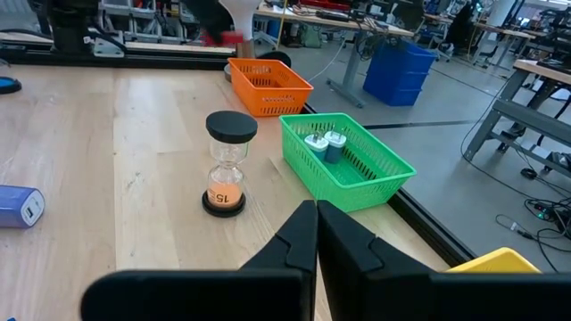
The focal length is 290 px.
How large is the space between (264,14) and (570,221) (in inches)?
107.17

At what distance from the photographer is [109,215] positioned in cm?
28.1

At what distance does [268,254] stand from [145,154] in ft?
1.17

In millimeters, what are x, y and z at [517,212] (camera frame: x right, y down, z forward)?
(1677, 362, 2072)

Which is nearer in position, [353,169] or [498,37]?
[353,169]

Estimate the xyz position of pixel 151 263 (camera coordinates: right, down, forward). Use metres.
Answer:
(-0.117, 0.087, 0.247)

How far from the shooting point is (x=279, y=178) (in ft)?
1.24

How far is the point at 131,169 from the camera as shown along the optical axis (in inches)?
13.49

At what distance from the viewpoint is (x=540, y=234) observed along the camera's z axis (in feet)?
6.24

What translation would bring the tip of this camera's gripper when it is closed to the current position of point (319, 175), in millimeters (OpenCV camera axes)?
(27, -5, 217)

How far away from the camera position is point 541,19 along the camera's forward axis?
4428mm

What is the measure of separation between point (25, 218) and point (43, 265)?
46mm

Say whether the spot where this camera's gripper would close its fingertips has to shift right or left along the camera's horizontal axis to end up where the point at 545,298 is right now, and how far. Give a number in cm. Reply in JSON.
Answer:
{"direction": "right", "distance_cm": 2.1}

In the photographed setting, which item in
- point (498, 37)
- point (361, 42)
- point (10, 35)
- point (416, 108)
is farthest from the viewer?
point (498, 37)

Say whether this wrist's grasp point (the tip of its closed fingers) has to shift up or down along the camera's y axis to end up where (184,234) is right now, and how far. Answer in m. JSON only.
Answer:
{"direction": "down", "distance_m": 0.051}

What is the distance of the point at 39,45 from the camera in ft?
1.78

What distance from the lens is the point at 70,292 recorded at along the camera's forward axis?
216 millimetres

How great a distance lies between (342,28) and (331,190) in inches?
107.34

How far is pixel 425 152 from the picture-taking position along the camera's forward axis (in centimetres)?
260.8

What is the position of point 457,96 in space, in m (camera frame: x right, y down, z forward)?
(2.474, -0.959, 4.139)

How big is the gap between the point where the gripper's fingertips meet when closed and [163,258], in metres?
0.20

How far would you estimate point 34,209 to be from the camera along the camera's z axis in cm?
25.4

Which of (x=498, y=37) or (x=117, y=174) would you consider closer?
(x=117, y=174)

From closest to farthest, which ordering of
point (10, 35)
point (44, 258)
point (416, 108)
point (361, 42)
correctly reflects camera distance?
point (44, 258) → point (10, 35) → point (361, 42) → point (416, 108)

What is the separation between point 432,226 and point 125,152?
1.252ft

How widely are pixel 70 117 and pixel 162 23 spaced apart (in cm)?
210.0

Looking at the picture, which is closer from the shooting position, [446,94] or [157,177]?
[157,177]
